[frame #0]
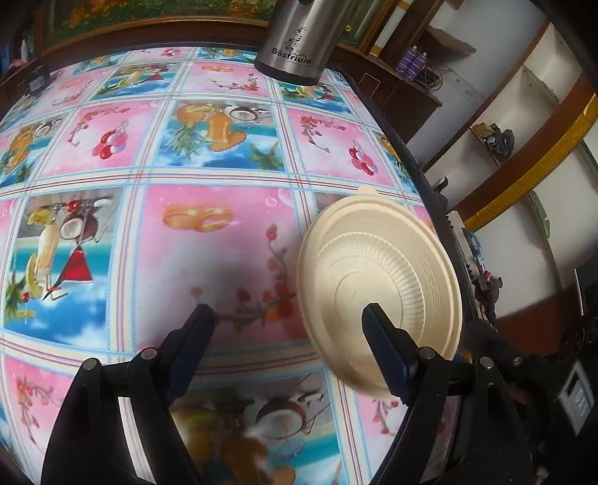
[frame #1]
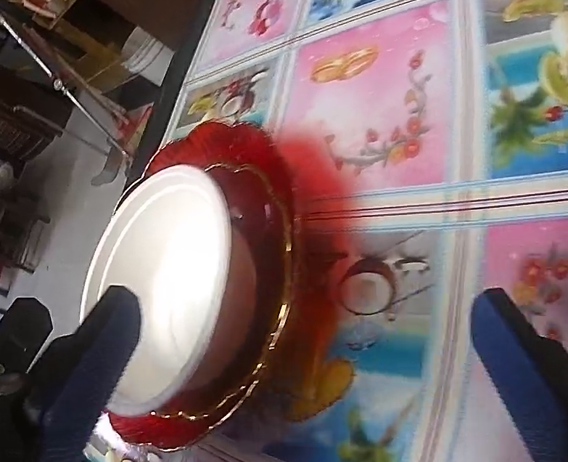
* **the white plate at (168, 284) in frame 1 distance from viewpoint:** 29 cm
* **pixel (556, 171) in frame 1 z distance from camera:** 17 cm
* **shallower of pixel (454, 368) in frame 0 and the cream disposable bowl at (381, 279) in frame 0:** pixel (454, 368) in frame 0
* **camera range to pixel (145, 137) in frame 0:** 18 cm
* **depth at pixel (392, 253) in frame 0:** 18 cm
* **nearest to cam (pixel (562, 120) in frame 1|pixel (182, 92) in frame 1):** pixel (562, 120) in frame 1
